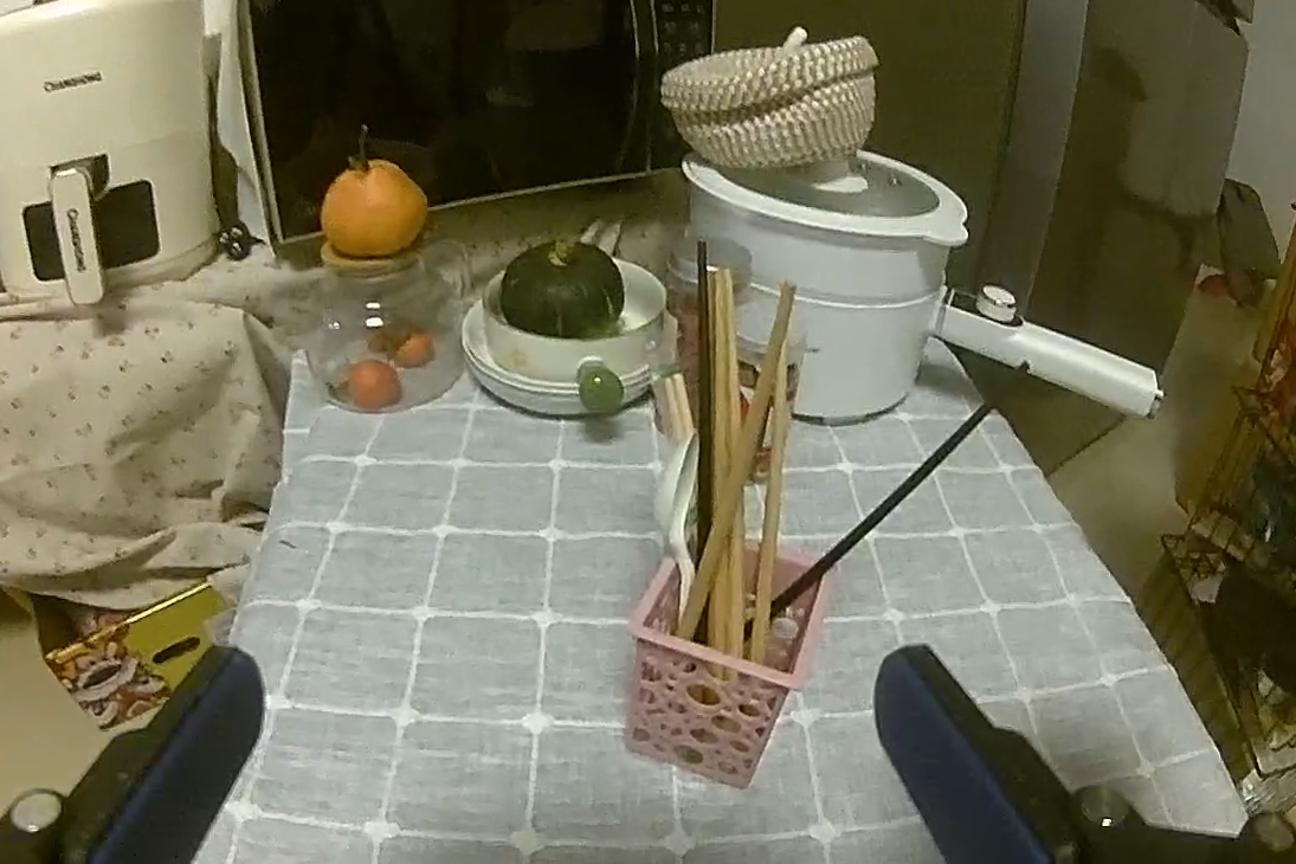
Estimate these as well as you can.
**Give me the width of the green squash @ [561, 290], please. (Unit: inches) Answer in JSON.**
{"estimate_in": 3.8}

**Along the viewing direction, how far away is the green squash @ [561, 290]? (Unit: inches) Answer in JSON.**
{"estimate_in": 21.3}

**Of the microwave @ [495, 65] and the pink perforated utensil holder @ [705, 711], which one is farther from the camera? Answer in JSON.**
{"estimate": "microwave"}

